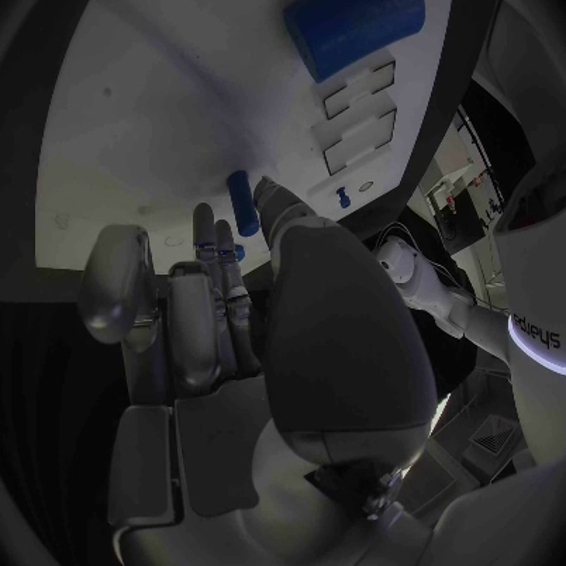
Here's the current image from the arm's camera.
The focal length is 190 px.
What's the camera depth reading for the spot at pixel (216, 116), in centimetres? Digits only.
8.1

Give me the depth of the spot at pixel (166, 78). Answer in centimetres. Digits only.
5.2

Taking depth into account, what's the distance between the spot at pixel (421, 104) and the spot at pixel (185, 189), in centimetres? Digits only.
23.4

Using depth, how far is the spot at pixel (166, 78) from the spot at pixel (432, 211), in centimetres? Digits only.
181.0

